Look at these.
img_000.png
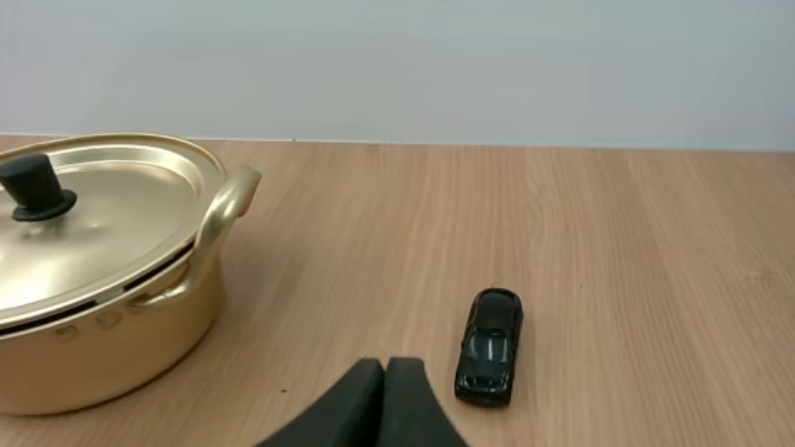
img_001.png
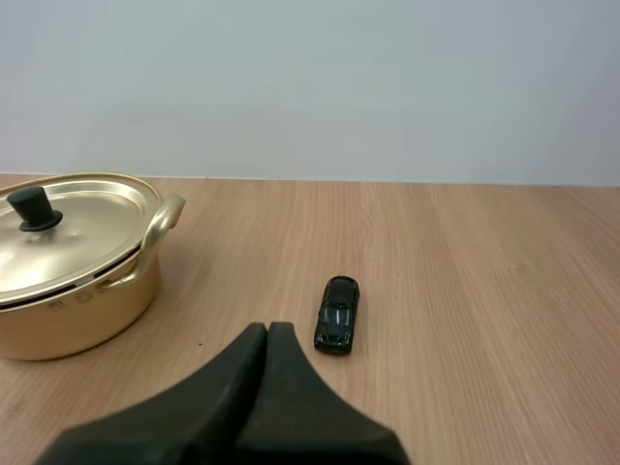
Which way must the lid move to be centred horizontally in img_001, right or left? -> right
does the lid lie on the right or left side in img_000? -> left
